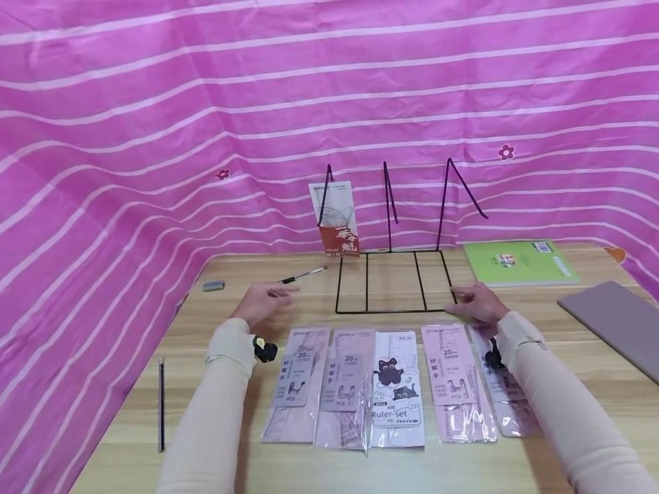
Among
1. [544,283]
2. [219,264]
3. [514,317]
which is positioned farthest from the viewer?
[219,264]

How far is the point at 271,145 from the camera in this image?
24.28 inches

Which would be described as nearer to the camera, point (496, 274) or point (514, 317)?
point (514, 317)

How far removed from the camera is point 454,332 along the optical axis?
591mm

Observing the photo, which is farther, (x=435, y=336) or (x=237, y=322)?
(x=435, y=336)

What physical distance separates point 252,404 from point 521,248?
686mm

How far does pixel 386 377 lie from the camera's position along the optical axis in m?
0.536

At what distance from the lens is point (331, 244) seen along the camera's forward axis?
71.9 centimetres

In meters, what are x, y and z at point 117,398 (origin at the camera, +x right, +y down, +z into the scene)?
(-0.349, 0.279, 0.570)

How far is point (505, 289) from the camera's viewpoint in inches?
25.67

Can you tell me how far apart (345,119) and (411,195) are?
0.229m

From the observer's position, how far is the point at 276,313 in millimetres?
695

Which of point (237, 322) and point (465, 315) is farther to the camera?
point (465, 315)

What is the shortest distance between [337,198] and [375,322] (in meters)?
0.285

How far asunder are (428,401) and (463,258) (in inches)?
15.37

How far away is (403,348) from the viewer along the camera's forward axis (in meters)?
0.577

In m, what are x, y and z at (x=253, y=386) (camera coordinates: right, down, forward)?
(-0.128, 0.264, 0.561)

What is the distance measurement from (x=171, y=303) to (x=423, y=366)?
53.8 centimetres

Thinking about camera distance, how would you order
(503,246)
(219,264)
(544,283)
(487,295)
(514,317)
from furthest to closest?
(219,264) > (503,246) > (544,283) > (487,295) > (514,317)

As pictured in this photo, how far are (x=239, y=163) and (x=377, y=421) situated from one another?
0.605 meters

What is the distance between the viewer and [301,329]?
647 millimetres

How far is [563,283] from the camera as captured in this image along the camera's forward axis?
0.644 metres

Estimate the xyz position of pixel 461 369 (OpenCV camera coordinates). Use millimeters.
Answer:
(225, 232, 526)
